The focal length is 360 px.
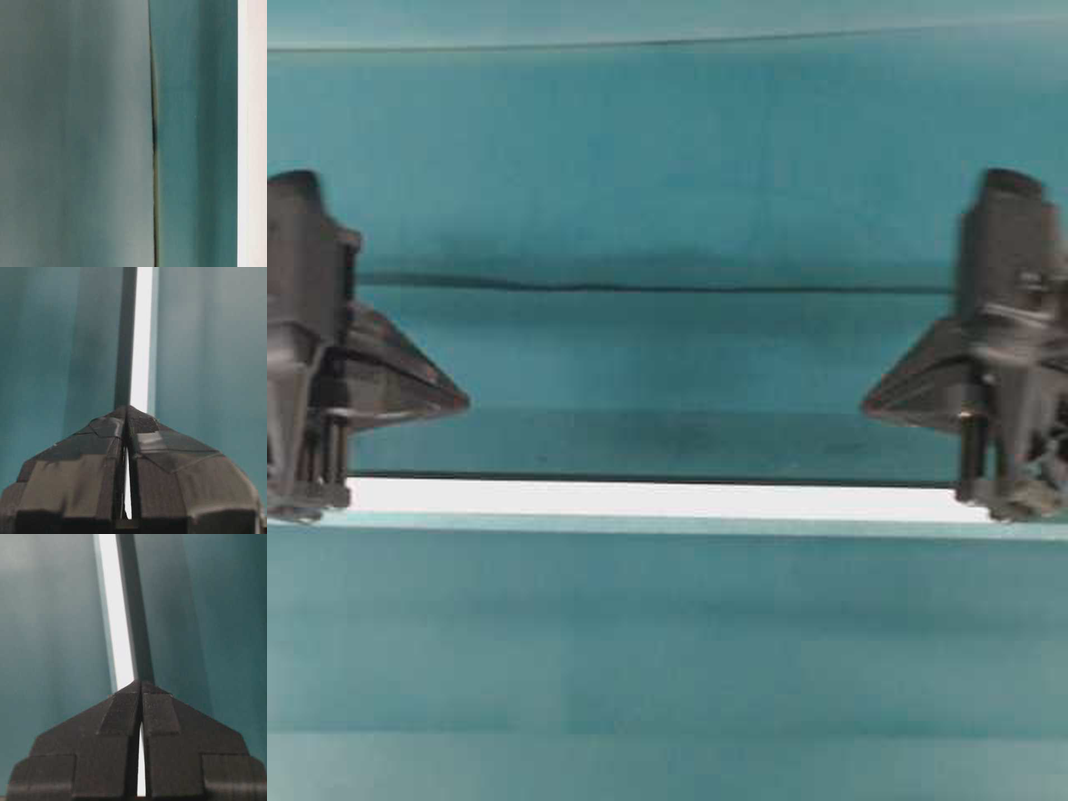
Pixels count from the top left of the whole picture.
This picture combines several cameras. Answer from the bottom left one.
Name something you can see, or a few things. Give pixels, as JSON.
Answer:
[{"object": "board", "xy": [117, 617]}]

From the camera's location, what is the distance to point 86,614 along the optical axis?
380mm

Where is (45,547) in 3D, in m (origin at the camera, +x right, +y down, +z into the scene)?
(-0.095, -0.130, 0.399)

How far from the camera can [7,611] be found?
0.393 metres

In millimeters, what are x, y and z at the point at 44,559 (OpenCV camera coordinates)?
(-96, -116, 397)

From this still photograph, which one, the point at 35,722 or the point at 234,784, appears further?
the point at 35,722

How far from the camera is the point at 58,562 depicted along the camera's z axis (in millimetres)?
394

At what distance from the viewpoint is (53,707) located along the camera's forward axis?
0.366 meters

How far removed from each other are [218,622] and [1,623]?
22.6 centimetres

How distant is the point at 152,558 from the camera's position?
379mm

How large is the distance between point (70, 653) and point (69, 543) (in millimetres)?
121

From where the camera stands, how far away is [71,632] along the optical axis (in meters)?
0.379

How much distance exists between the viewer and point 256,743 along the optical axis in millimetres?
329

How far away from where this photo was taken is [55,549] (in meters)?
0.397

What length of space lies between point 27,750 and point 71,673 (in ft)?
0.289

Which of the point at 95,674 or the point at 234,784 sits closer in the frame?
the point at 234,784

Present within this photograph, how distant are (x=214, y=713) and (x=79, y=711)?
131 millimetres
